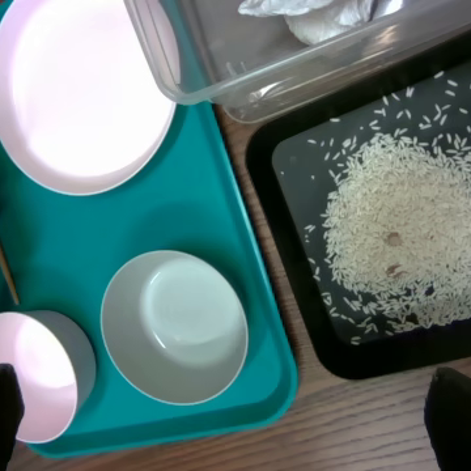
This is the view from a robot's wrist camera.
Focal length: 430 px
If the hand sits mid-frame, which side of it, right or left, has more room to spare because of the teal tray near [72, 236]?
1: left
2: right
2

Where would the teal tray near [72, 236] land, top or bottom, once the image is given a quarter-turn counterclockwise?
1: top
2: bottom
2

